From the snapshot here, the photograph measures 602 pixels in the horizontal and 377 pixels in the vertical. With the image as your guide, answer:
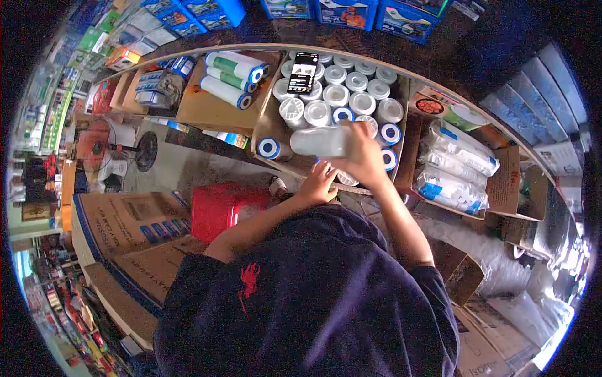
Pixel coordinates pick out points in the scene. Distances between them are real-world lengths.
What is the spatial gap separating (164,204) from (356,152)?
1.382 m

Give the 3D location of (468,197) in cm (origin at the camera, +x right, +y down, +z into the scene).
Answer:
(52.7, 0.9, 44.1)

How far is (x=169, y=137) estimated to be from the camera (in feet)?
4.578

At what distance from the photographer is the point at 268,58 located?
0.521 metres

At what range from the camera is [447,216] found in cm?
124.2

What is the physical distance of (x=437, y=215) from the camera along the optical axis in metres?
1.252

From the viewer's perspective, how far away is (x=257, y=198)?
120.9cm

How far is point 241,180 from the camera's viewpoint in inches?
51.60

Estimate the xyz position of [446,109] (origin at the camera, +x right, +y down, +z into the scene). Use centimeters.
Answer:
(40.6, -23.9, 38.8)

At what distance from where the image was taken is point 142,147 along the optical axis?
1.492 meters

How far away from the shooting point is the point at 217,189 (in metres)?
1.314

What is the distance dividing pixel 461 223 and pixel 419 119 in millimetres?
1448

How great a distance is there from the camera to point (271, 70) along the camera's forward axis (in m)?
0.524

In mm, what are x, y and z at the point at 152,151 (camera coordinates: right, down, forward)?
(-1500, -432, 1470)
